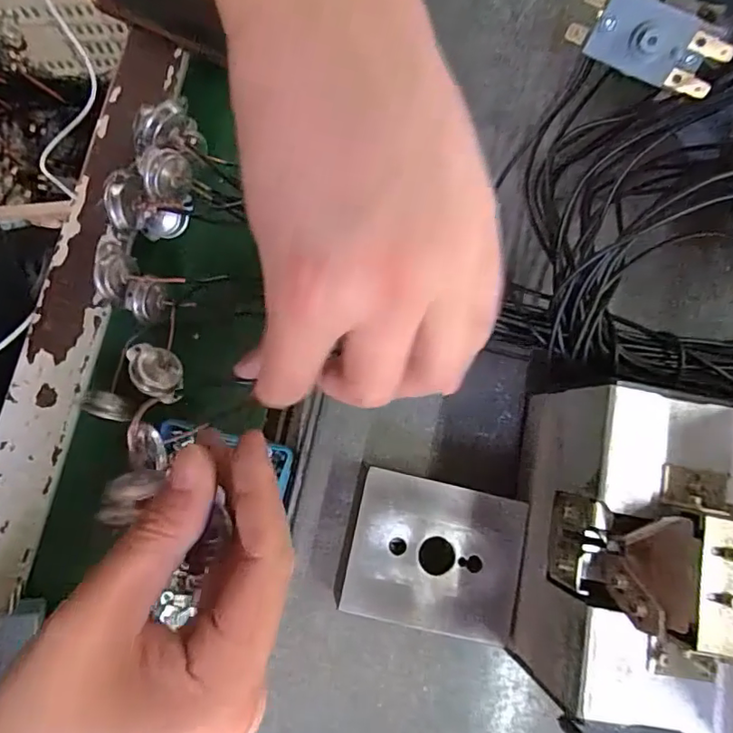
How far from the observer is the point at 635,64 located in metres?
0.24

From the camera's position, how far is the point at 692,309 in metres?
0.32

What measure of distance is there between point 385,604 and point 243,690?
0.11 meters

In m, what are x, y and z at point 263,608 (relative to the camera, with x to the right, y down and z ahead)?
(-0.031, 0.072, 0.162)

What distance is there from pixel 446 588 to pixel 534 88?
0.939 ft

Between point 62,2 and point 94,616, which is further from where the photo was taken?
point 62,2

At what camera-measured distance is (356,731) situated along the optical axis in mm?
265

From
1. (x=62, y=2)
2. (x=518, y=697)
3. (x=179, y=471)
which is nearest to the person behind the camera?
(x=179, y=471)

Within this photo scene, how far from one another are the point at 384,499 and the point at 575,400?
3.87 inches

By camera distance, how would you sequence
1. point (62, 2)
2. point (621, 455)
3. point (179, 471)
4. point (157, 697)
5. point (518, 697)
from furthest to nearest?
point (62, 2), point (518, 697), point (621, 455), point (179, 471), point (157, 697)

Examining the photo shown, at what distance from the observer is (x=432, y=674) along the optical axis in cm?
27.5

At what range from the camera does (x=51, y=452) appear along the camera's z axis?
0.943 feet

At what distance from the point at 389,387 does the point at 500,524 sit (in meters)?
0.12

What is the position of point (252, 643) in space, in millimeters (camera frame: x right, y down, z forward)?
(-33, 80, 158)

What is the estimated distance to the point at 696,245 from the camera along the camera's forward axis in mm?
311

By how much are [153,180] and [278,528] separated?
190 mm

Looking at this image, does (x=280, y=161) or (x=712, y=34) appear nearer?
(x=280, y=161)

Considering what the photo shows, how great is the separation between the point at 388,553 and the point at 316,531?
0.04 m

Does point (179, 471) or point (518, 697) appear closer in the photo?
point (179, 471)

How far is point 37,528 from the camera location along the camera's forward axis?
0.29 m

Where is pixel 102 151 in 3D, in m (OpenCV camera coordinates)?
(-0.158, -0.128, 0.310)

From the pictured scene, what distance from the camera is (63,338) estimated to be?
0.29 meters

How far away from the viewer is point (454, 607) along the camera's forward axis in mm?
255
